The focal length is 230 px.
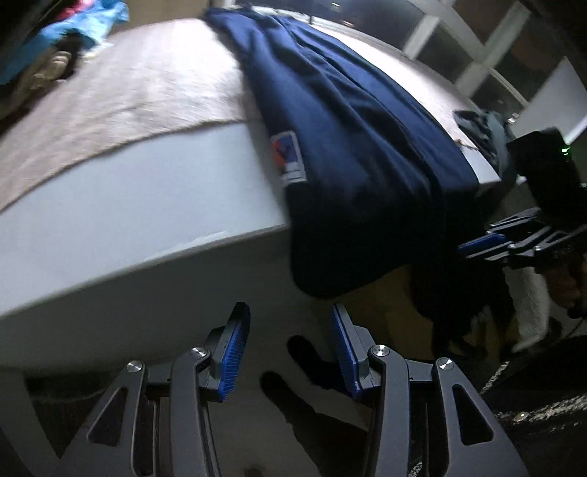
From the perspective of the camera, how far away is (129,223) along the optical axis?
101 millimetres

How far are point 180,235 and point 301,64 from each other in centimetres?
19.4

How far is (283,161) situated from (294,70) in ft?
0.410

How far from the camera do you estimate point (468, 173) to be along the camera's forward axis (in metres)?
0.190

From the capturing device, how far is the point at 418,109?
218 mm

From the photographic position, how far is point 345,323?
9.4 centimetres

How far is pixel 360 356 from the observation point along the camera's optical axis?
0.073 metres

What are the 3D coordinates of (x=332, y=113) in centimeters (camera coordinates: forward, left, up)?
(14.9, -3.2, 10.3)

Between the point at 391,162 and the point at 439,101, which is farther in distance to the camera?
the point at 439,101

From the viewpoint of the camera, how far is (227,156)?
134mm

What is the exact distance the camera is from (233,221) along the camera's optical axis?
0.384 ft

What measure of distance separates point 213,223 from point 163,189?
4.0 centimetres

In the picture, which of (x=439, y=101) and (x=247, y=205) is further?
(x=439, y=101)

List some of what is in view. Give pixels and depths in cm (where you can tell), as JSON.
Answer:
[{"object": "navy garment", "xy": [352, 147], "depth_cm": 13.9}, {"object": "grey-green crumpled garment", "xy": [484, 128]}, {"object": "checked bedspread", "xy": [128, 95]}, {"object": "small patch label", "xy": [288, 154], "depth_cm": 12.8}]

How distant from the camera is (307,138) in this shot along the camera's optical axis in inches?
5.13

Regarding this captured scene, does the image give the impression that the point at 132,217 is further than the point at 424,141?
No

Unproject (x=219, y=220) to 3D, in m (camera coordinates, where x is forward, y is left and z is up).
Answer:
(0.115, 0.038, 0.014)

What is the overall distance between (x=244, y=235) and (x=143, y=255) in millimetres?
55
